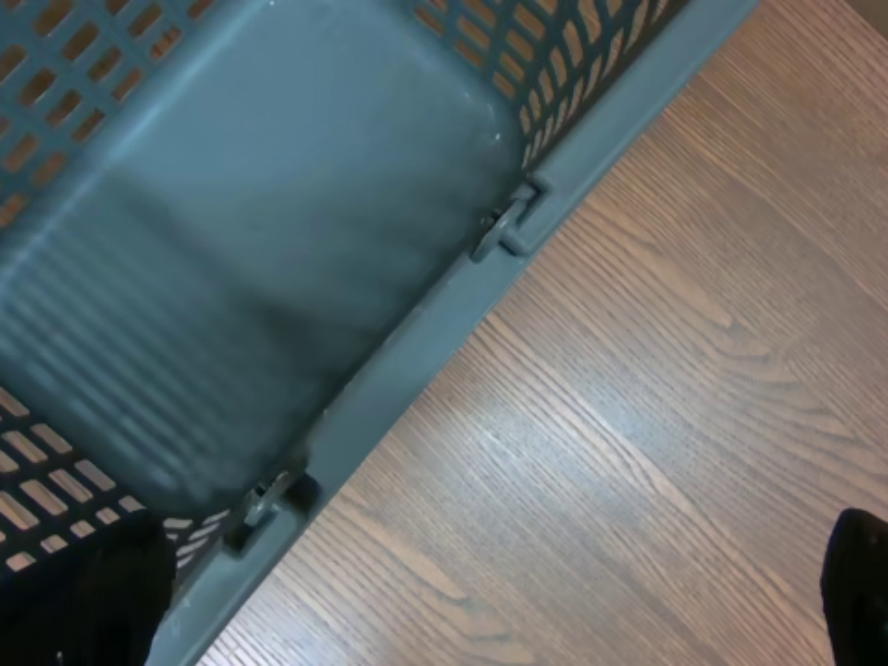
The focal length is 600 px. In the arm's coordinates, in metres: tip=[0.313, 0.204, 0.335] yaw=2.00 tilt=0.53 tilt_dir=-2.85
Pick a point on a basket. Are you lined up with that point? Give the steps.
Basket: at (224, 197)
Where the gripper would land: (425, 414)
Gap right in the image ≈ -0.147 m
Gap up in the image ≈ 0.155 m
Image right, in the arm's axes = (cos(yaw), sin(yaw)) = (cos(2.00), sin(2.00)) = (-0.416, 0.909)
Image up, in the arm's axes = (-sin(yaw), cos(yaw)) = (-0.909, -0.416)
Move = gap right × image right + gap up × image up = -0.147 × (-0.416, 0.909) + 0.155 × (-0.909, -0.416) = (-0.080, -0.198) m
Goal = tip + move = (0.313, 0.204) + (-0.080, -0.198) = (0.233, 0.006) m
Distance to move = √((-0.080)² + (-0.198)²) = 0.214 m
Lined up (within 0.02 m)? 0.214 ≥ 0.02, so no
